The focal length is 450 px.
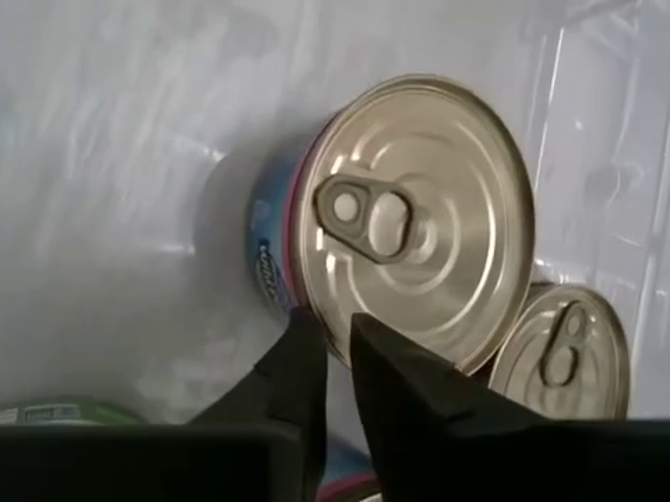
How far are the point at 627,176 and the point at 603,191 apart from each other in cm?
2.7

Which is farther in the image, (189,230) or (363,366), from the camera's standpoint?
(189,230)

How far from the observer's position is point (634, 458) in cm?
3.6

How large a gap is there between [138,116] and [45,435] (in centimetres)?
10.9

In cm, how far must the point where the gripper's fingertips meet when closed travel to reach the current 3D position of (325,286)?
1.2

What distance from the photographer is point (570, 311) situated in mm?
153

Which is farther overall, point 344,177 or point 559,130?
point 559,130

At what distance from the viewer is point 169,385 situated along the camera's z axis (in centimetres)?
12.8

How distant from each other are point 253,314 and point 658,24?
303mm

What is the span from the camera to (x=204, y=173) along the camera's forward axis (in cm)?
13.3

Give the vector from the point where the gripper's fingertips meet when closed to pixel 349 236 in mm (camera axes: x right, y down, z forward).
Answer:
(1, -23, 6)

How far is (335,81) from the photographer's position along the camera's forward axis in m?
0.157

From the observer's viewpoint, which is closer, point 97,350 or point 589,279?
point 97,350

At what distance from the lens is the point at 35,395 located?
0.109 meters

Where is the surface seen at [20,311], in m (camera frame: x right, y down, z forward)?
(-0.080, 0.015, 0.107)

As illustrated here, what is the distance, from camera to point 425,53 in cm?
18.0

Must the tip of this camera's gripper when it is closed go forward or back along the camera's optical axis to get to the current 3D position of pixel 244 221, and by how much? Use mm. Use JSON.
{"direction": "forward", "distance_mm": 31}

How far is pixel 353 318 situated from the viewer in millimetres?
103

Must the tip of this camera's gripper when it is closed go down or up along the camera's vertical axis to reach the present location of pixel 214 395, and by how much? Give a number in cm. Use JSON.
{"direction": "down", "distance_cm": 2.5}

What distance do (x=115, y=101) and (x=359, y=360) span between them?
94mm

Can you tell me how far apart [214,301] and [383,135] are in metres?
0.069

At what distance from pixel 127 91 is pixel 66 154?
24 millimetres

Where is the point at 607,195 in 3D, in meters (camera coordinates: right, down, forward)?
(0.149, -0.030, 0.257)

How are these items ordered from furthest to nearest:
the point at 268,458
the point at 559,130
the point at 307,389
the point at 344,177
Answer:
the point at 559,130
the point at 344,177
the point at 307,389
the point at 268,458

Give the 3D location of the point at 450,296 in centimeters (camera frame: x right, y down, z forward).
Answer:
(3.2, 1.3, 13.1)

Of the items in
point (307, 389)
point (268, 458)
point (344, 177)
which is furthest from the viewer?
point (344, 177)

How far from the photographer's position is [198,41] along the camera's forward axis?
0.131 m
